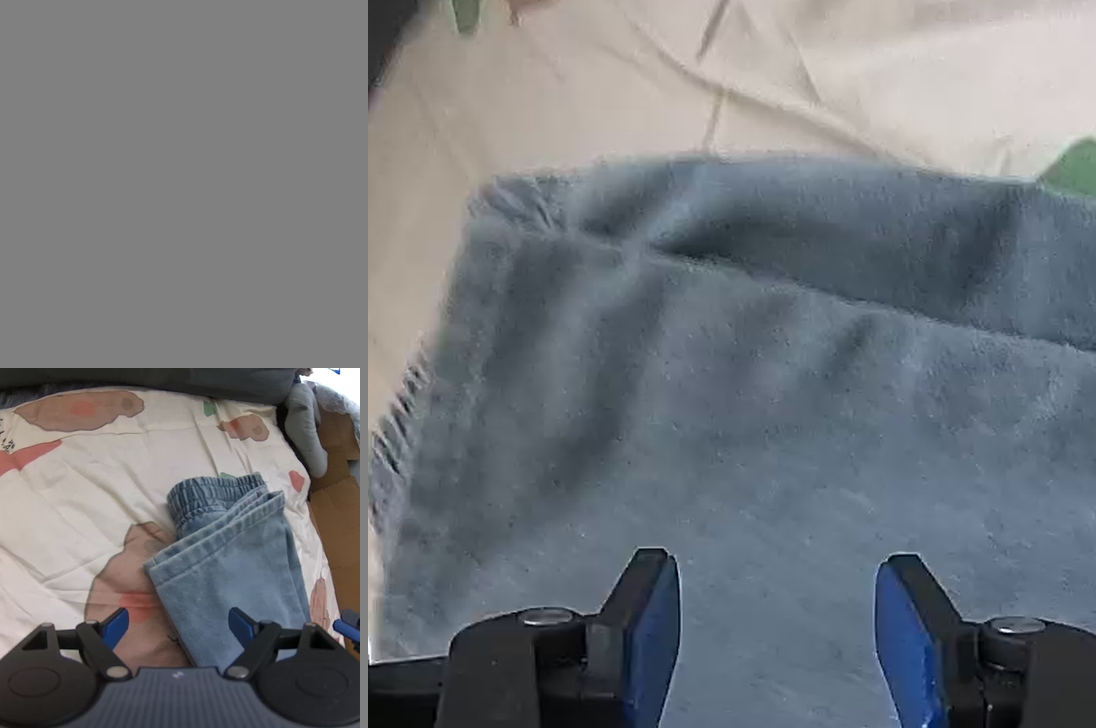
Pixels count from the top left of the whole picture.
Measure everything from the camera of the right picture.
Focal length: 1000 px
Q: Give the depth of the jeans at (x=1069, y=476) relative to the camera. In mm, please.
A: approximately 254 mm
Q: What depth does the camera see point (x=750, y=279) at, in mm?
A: approximately 309 mm
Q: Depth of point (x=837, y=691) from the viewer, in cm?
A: approximately 26.5 cm
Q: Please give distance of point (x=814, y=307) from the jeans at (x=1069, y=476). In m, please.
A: approximately 0.092 m
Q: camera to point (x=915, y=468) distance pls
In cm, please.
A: approximately 27.9 cm
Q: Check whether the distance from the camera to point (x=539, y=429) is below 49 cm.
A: yes
